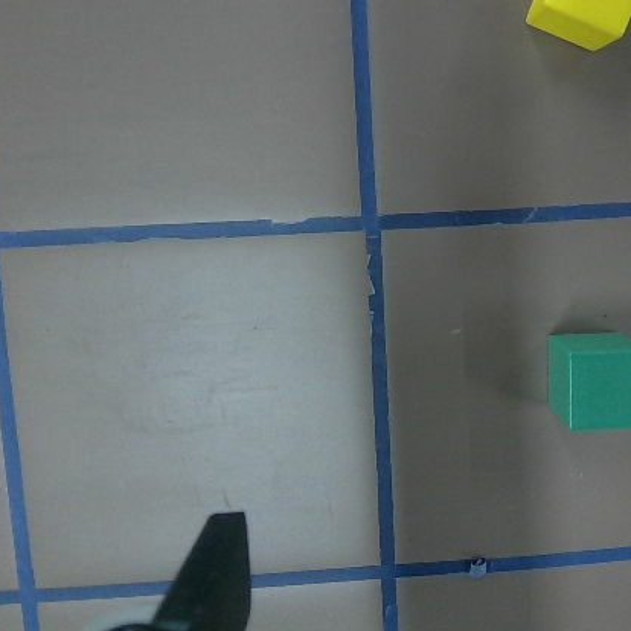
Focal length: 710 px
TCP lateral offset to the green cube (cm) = right: 10.1
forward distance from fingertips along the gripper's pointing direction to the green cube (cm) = 25.7
